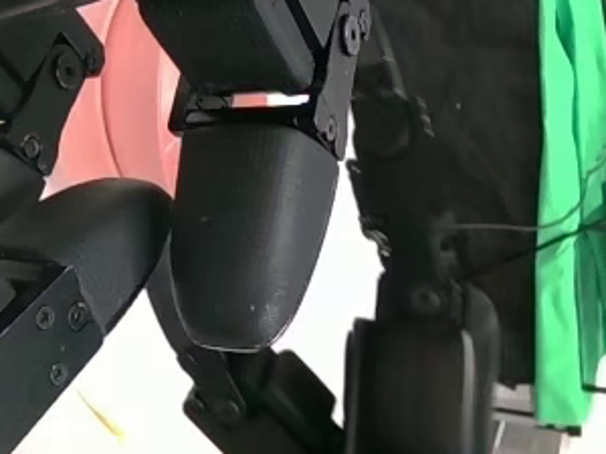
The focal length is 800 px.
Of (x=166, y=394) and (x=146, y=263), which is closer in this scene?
(x=146, y=263)

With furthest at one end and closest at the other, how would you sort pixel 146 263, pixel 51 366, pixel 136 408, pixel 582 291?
pixel 582 291, pixel 136 408, pixel 146 263, pixel 51 366

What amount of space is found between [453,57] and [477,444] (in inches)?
28.56

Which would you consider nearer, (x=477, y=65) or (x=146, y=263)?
(x=146, y=263)

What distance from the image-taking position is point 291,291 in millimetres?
132

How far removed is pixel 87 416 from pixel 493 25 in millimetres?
657

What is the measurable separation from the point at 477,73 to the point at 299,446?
27.60 inches

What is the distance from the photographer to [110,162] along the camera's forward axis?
0.34 meters

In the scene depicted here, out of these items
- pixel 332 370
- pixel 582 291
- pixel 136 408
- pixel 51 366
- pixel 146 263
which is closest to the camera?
pixel 51 366

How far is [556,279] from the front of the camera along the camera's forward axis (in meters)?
1.00

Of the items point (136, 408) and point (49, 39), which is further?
point (136, 408)

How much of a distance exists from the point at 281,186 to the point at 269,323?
0.072 feet

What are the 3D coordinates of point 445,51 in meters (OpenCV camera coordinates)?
(0.158, -0.196, 0.885)

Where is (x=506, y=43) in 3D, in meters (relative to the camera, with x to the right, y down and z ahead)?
(0.218, -0.198, 0.858)

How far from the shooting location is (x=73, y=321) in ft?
0.36

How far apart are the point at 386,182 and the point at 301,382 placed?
0.07 meters

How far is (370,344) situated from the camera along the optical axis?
0.22 m

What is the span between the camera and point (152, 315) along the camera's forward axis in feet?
1.27

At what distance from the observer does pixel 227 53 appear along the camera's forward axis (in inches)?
4.80

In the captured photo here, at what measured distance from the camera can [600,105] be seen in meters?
1.04

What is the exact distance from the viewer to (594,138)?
40.73 inches

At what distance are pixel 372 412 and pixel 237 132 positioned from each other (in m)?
0.11

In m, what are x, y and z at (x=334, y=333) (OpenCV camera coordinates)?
(0.022, 0.076, 0.592)
